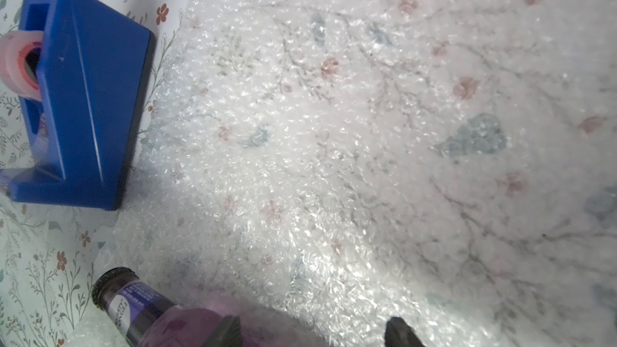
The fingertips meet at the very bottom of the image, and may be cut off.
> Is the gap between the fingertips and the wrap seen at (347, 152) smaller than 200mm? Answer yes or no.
yes
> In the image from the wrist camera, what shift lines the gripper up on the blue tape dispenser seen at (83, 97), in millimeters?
left by 173mm, up by 49mm
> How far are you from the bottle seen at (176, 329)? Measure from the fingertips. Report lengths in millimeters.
99mm
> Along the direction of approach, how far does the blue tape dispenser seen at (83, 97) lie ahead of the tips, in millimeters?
142mm
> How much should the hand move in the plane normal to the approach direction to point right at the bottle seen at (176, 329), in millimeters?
left by 77mm, down by 49mm
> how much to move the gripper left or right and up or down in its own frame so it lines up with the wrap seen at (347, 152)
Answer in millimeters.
right by 19mm, up by 29mm
